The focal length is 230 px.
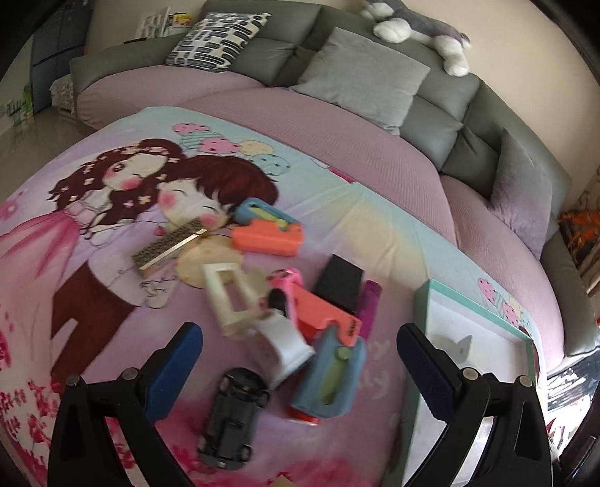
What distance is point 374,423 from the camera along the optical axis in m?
0.15

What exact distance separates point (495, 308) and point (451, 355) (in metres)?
0.18

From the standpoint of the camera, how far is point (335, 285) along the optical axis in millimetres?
196

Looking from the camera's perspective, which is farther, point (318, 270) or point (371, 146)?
point (371, 146)

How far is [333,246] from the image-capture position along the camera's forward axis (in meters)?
0.26

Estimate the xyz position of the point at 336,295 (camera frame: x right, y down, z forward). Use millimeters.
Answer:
(30, 43, 189)

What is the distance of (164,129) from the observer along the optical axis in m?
0.31

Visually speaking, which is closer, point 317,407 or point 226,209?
point 317,407

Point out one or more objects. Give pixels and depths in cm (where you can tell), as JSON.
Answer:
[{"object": "pastel cartoon-print cloth", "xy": [90, 301]}, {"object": "orange block", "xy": [321, 316], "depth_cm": 16.7}, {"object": "flat brown patterned bar", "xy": [168, 244], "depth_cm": 18.7}, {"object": "black box", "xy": [339, 285], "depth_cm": 19.7}, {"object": "magenta tube", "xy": [367, 308], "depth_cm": 21.0}, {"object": "pink toy", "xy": [285, 285], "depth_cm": 16.2}]

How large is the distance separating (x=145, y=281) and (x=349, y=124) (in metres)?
0.61

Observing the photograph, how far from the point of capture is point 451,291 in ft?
0.76

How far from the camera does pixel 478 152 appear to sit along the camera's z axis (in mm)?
681

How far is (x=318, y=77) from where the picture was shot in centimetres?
64.3

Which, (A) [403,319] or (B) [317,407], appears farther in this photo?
(A) [403,319]

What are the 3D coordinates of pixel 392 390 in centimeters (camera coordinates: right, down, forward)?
(8.5, 13.2, 17.0)

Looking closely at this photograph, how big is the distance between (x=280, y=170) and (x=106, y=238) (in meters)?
0.24

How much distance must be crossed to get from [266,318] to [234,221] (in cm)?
13.3

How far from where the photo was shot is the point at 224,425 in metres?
0.11
